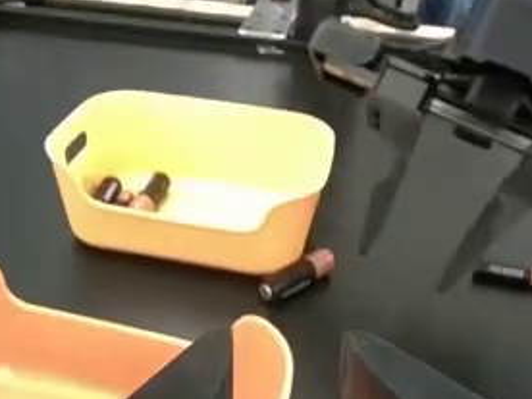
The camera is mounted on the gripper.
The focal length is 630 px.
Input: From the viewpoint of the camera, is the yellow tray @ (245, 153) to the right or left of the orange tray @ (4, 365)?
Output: right
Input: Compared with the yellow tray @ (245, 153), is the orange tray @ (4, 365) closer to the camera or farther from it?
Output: closer
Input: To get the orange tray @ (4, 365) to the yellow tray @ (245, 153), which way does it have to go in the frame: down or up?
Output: up
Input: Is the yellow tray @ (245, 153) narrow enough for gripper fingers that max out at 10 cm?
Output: No.
